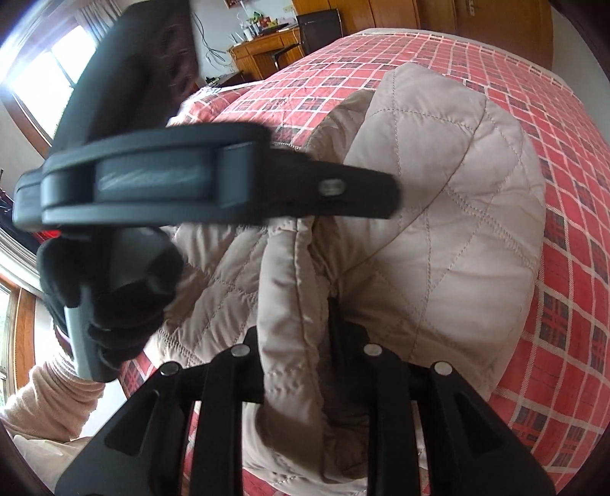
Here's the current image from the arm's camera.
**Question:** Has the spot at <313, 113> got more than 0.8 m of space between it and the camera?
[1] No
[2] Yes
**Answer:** 1

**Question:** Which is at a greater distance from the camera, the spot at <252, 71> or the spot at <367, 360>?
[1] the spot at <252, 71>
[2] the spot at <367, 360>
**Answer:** 1

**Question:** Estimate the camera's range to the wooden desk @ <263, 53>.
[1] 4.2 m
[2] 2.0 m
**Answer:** 2

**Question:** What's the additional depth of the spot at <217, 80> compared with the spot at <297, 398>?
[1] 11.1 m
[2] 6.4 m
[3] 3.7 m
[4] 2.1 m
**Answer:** 4

